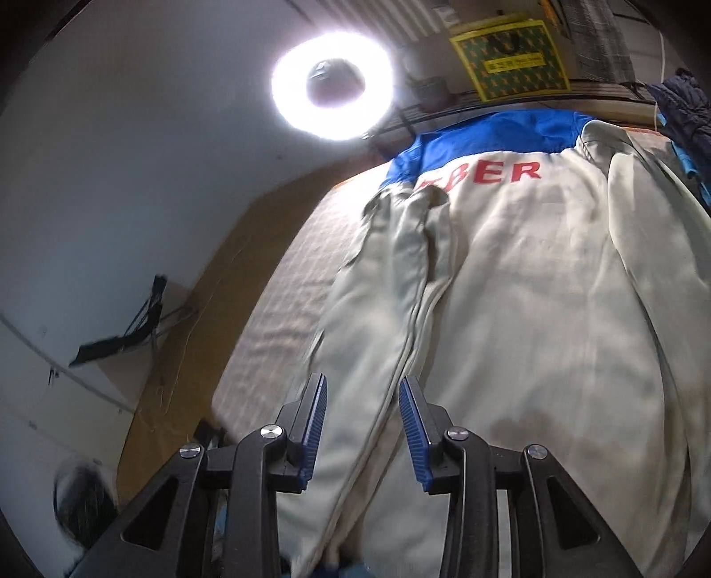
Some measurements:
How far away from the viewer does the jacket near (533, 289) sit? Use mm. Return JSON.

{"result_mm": 196}

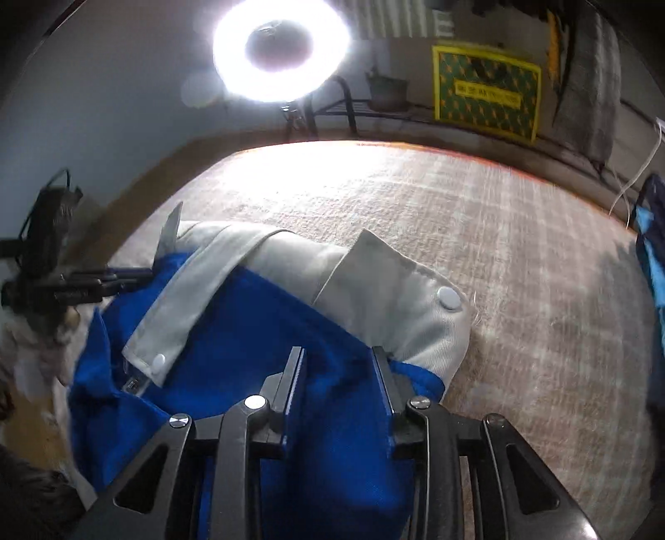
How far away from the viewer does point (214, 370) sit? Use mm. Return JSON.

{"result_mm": 133}

